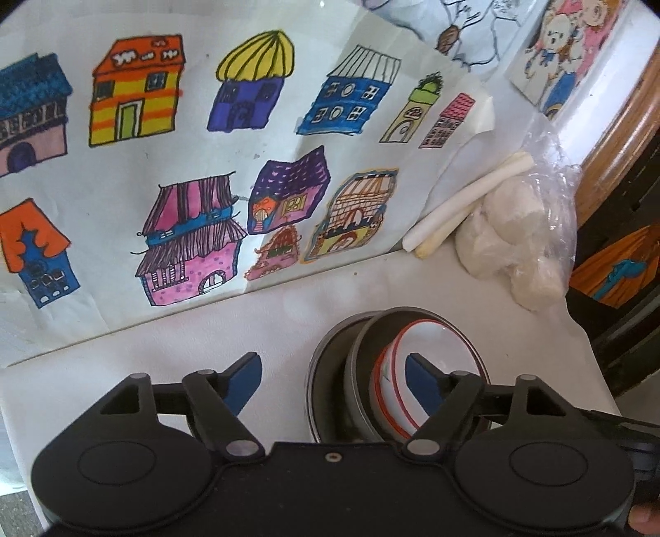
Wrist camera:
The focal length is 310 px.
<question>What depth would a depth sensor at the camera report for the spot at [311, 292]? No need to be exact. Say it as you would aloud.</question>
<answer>Twenty-nine centimetres</answer>
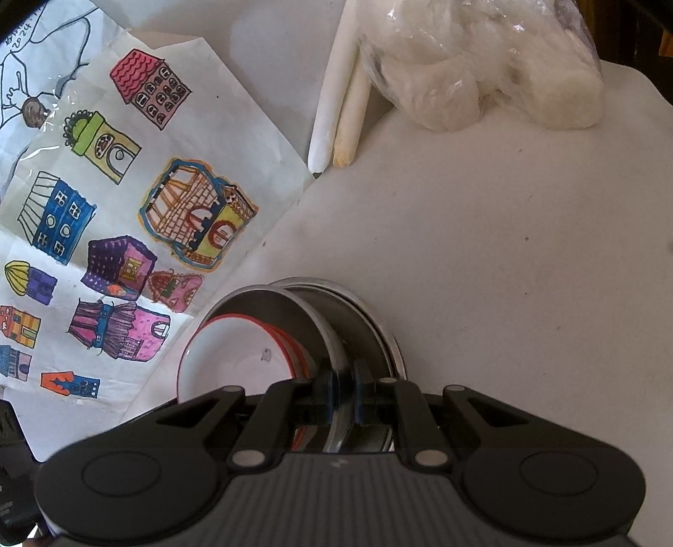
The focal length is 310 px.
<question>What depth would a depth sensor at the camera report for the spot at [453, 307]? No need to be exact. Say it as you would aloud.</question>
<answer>Twenty centimetres</answer>
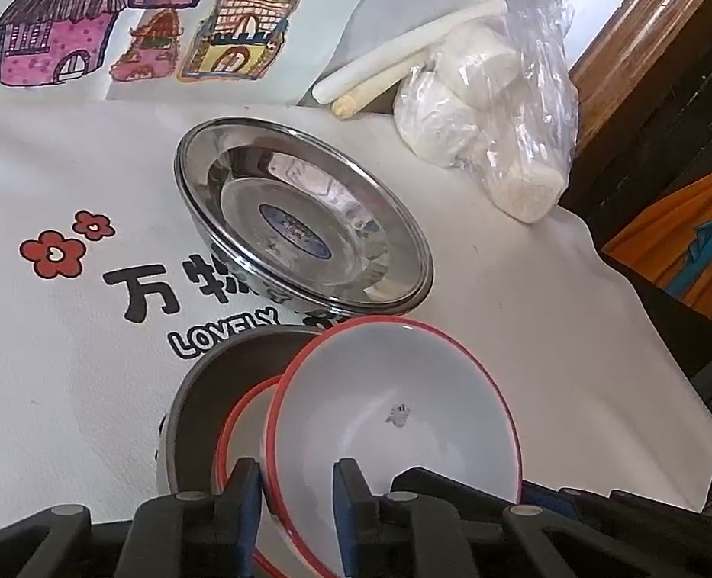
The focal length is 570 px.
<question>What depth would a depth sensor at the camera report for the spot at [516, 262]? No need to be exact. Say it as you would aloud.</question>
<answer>Fifty-two centimetres</answer>
